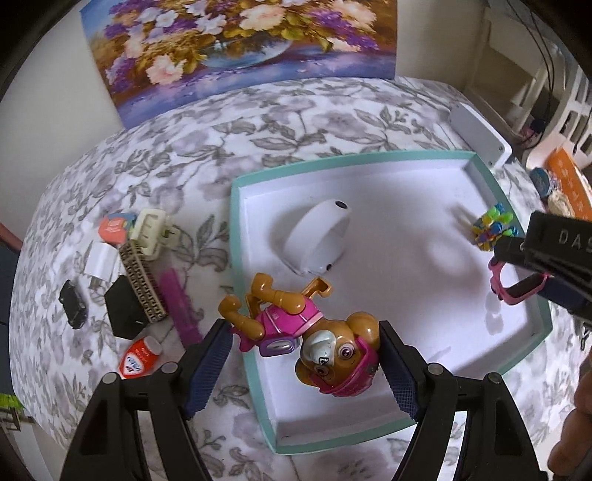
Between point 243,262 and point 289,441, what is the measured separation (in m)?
0.148

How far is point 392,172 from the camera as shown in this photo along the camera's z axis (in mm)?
218

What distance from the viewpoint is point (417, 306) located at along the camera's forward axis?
0.549ft

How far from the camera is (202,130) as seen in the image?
271 millimetres

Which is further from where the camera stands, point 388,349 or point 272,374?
point 272,374

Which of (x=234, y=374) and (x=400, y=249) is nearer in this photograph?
(x=234, y=374)

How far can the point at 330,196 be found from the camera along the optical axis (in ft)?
0.694

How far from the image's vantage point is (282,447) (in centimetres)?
11.9

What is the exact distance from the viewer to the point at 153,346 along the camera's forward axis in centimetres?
16.2

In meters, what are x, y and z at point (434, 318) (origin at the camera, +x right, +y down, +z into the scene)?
(0.113, 0.049, 0.162)

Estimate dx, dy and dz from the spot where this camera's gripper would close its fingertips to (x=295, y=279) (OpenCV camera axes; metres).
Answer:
(-0.003, -0.019, 0.054)

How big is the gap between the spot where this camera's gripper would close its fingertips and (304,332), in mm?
30

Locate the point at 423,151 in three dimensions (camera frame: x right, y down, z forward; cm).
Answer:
(13.2, -11.6, 19.8)

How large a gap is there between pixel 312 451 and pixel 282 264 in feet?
0.486

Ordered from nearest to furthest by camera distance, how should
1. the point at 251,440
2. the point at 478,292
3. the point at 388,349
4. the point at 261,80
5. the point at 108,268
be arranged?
the point at 388,349 → the point at 251,440 → the point at 478,292 → the point at 108,268 → the point at 261,80

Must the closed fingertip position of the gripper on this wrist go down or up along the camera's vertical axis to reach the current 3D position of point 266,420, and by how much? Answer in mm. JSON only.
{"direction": "down", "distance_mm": 76}

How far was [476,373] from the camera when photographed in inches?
5.45

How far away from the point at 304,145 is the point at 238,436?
30.5cm

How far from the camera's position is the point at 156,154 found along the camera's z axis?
25.6 cm

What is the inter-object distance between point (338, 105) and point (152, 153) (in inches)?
11.68

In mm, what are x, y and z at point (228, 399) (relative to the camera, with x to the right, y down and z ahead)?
(-58, 113, 154)

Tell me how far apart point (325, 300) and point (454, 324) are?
0.388ft

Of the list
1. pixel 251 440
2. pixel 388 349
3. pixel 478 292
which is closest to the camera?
pixel 388 349

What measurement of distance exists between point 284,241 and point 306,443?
0.546 feet

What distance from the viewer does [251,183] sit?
0.667ft

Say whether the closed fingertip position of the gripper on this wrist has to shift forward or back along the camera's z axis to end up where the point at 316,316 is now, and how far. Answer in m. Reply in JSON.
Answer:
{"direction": "back", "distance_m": 0.028}
